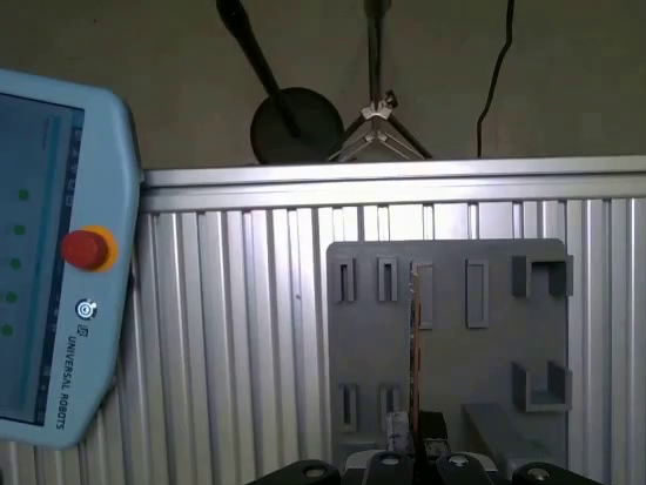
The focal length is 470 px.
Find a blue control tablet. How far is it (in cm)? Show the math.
Location: (47, 235)
Edges: (71, 82), (71, 445)
Apparent size = 445 - 82 = 363 px
Actual size ≈ 28.9 cm
Depth = focal length · actual size / apparent size = 470 · 28.9 / 363 = 37.4 cm
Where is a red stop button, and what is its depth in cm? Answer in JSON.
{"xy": [86, 249], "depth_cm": 34.4}
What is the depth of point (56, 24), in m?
1.24
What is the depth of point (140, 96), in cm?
124.1
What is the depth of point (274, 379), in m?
0.41
